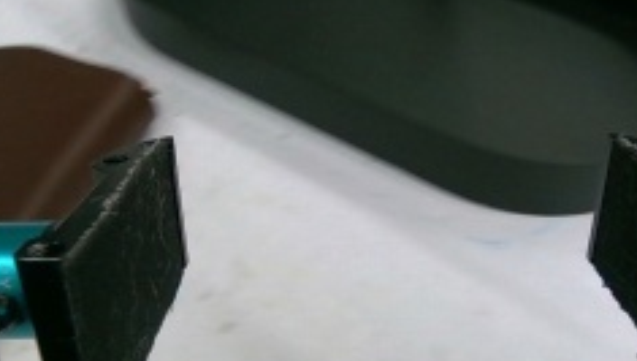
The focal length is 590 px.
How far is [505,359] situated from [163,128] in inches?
6.44

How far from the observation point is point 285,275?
0.672 ft

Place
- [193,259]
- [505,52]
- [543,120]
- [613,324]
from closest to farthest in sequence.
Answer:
1. [613,324]
2. [193,259]
3. [543,120]
4. [505,52]

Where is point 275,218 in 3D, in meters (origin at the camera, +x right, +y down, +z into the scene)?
(-0.016, 0.014, 0.221)

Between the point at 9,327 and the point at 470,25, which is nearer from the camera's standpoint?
the point at 9,327

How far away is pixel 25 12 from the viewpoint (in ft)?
1.024

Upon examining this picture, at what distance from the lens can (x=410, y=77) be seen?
0.877ft

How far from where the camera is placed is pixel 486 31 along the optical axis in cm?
28.6

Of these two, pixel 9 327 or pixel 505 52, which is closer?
pixel 9 327

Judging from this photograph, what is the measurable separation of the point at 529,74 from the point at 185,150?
15.5 cm

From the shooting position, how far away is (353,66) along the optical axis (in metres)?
0.273

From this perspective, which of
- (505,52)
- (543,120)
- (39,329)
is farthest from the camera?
(505,52)

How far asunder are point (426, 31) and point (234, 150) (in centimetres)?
11.5

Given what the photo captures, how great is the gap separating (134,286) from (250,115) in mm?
177

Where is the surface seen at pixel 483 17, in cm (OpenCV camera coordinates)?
(8.2, -8.1, 29.3)

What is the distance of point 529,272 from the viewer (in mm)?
202

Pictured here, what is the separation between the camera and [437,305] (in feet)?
0.639

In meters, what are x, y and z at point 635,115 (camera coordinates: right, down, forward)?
(0.135, -0.028, 0.246)

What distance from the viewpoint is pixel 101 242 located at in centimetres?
7.7

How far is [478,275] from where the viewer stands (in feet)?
0.662

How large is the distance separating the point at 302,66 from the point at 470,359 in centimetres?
15.3

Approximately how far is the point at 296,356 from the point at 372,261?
43mm

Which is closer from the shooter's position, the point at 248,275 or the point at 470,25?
the point at 248,275
